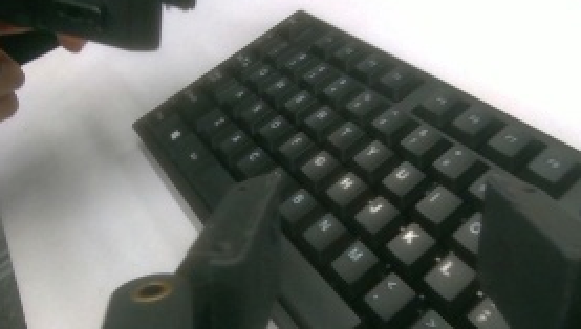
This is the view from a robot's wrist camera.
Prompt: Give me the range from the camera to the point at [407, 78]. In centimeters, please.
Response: around 21.4 centimeters

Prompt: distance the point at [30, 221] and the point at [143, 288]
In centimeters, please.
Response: around 23.3 centimeters

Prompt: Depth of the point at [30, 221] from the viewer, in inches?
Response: around 10.5 inches

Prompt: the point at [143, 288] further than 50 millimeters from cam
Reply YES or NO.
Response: YES

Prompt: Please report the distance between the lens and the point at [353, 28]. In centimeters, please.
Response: around 29.7 centimeters

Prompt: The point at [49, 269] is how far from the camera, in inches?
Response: around 9.4 inches

